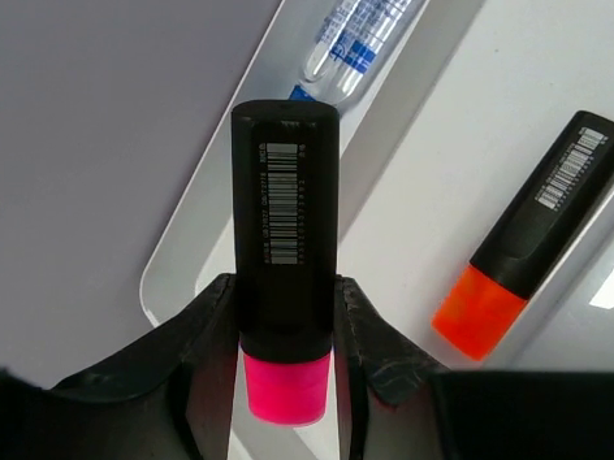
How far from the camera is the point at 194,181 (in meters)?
0.29

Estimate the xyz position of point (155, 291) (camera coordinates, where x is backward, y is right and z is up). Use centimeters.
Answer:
(-31.2, -9.3, -3.8)

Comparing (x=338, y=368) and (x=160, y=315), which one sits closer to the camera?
(x=338, y=368)

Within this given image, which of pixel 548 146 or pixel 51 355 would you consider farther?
pixel 51 355

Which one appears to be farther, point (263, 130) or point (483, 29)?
point (483, 29)

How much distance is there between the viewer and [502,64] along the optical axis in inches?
8.77

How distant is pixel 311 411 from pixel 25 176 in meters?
0.17

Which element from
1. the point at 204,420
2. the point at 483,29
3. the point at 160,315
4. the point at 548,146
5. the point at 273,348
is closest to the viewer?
the point at 204,420

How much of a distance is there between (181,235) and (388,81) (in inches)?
6.11

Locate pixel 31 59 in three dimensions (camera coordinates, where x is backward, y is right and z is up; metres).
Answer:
(-0.200, -0.109, 0.068)

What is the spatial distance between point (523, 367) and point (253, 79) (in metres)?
0.19

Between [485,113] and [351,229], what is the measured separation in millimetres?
85

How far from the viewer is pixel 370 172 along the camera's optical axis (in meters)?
0.25

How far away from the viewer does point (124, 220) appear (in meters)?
0.28

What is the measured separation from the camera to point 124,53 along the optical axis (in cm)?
22.3

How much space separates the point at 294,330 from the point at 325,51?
17.0cm

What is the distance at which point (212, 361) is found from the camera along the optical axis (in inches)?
3.87

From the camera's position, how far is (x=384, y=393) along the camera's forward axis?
66 mm

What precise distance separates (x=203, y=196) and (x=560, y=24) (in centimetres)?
19.9

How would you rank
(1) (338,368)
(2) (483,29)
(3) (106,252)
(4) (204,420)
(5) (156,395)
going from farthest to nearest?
(3) (106,252)
(2) (483,29)
(1) (338,368)
(4) (204,420)
(5) (156,395)

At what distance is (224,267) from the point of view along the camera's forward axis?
0.32 metres

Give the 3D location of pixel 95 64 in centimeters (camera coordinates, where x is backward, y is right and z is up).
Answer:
(-21.8, -9.1, 7.1)

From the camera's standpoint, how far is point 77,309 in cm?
29.1
